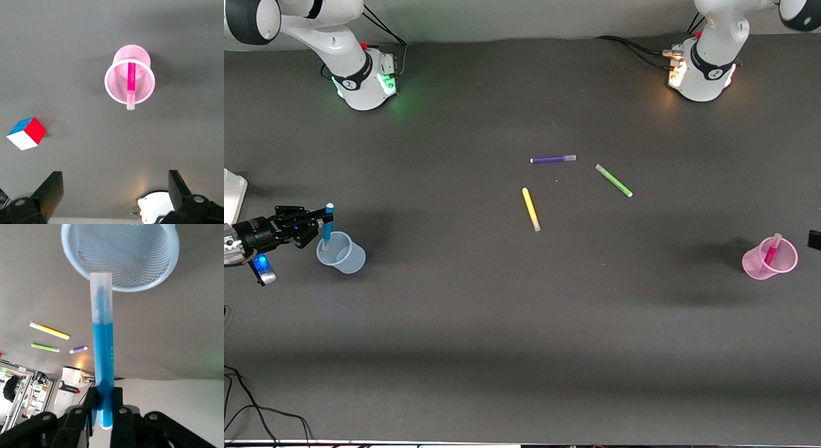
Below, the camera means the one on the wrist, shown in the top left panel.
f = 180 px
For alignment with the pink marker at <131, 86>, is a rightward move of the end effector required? yes
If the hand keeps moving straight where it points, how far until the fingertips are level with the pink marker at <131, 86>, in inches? 7.5
